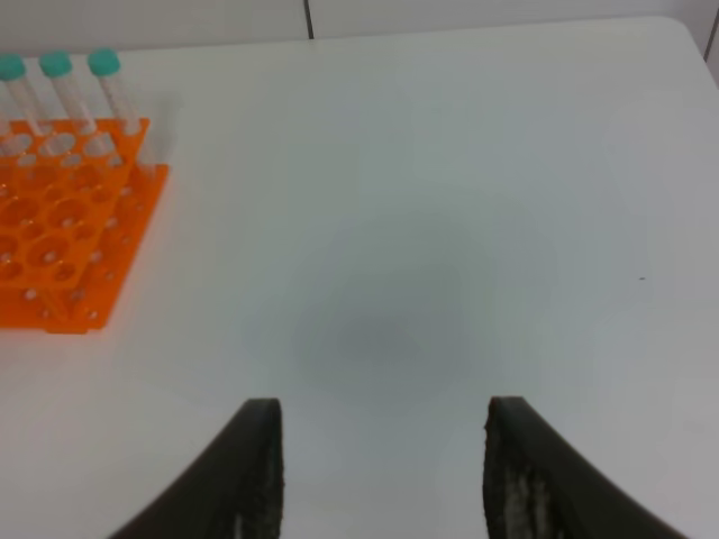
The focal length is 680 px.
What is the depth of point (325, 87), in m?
0.628
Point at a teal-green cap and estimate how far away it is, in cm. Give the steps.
Location: (103, 62)
Endpoints: (99, 49), (108, 76)
Span in pixels = √((108 - 99)² + (76 - 49)²) = 28 px
True span ≈ 1.9 cm
Depth = focal length · true span / span in pixels = 680 · 1.9 / 28 = 46.1 cm
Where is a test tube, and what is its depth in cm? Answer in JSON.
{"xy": [56, 64], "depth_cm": 47.2}
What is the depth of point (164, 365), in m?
0.445
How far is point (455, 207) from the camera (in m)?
0.521
